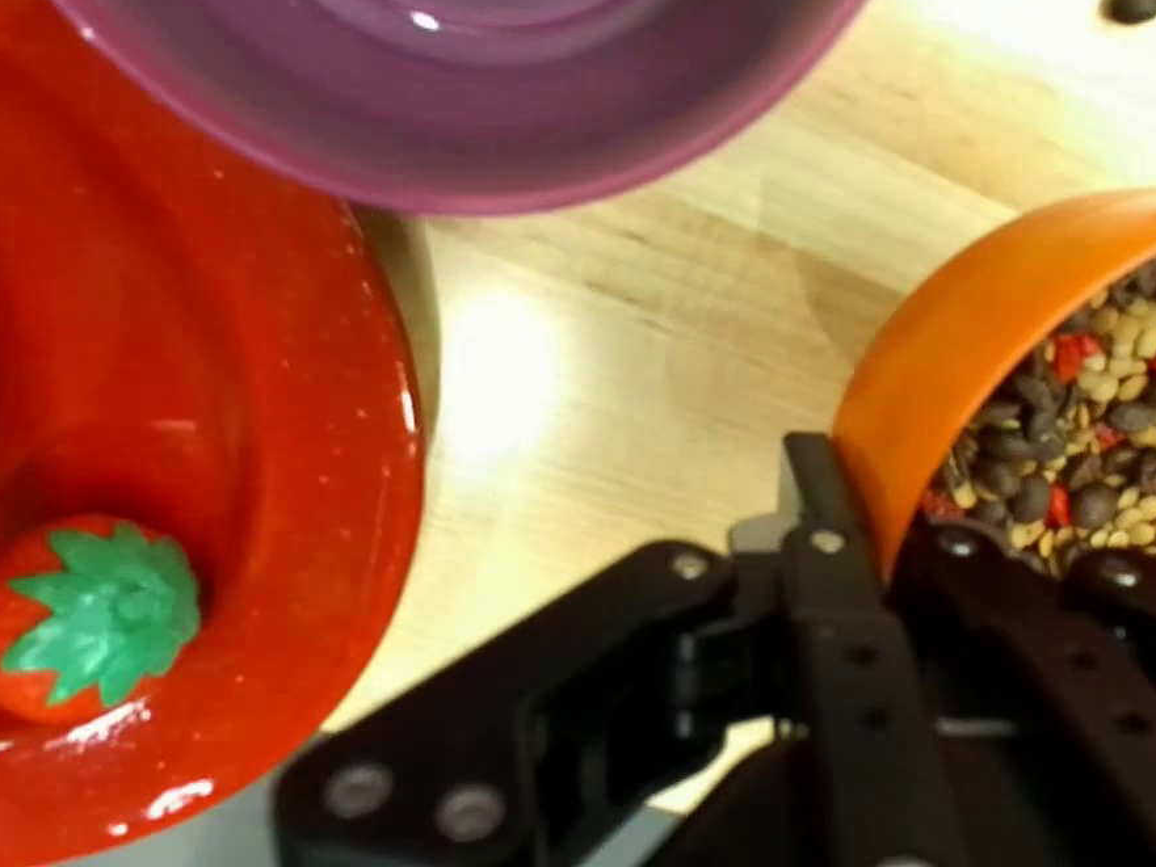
- Straight-line distance, the purple bowl located at x=463, y=68 to the strawberry located at x=79, y=628? A rough figure will do.
- approx. 138 mm
- Measure the width of the strawberry located at x=79, y=628 from the image. A rough figure will do.
- approx. 39 mm
- What's the range from the camera to the purple bowl located at x=463, y=68? A rough figure will do.
- approx. 165 mm
- From the camera, how far is the red plate located at x=120, y=291? A rough figure will do.
- approx. 199 mm
